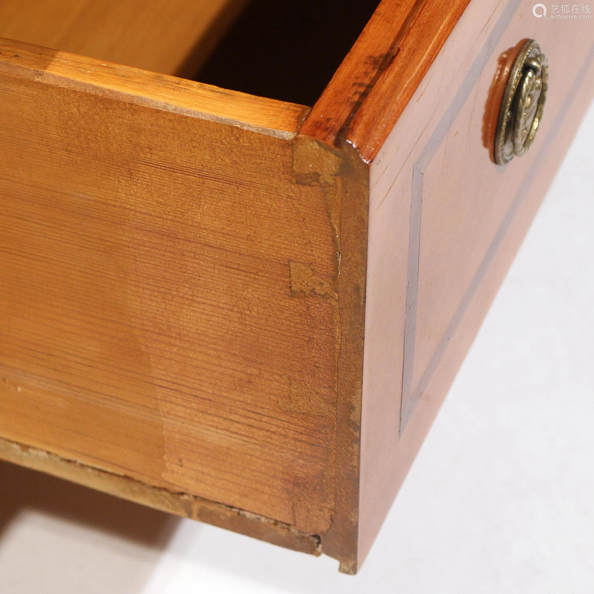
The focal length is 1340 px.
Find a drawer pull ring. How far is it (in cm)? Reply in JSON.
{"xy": [521, 103], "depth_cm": 52.8}
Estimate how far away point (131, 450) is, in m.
0.539
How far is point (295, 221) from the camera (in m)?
0.432
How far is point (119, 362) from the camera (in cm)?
50.6
